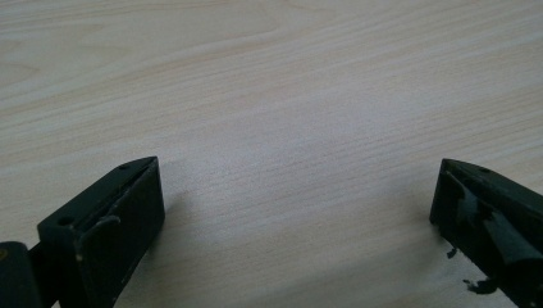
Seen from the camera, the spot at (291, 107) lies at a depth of 5 in.
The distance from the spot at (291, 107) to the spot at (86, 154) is 4 in.
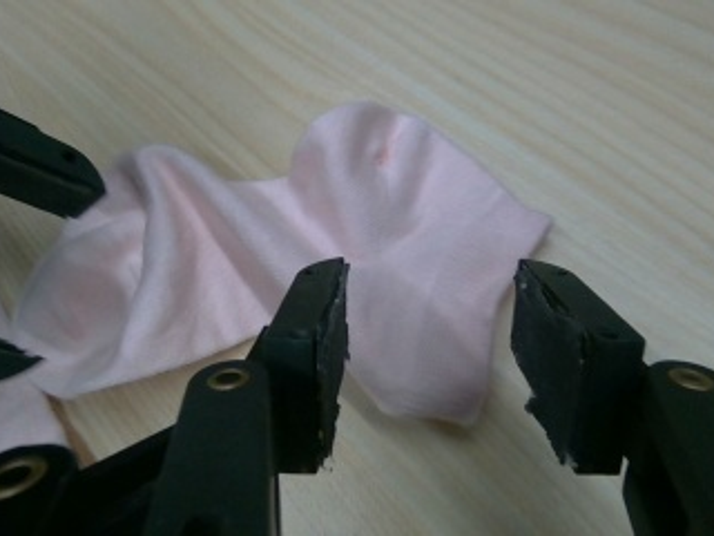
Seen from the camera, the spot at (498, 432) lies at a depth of 5 in.
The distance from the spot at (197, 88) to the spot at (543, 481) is 7 in.
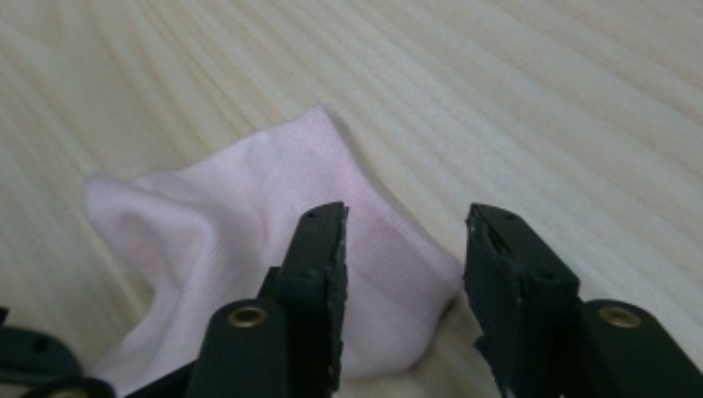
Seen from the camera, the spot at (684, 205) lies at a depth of 5 in.
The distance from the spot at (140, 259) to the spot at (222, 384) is 3 in.
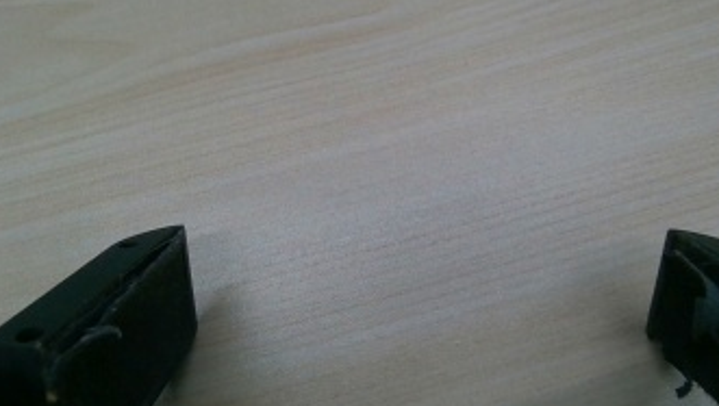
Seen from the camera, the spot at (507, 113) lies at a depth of 5 in.
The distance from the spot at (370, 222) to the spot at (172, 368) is 2 in.
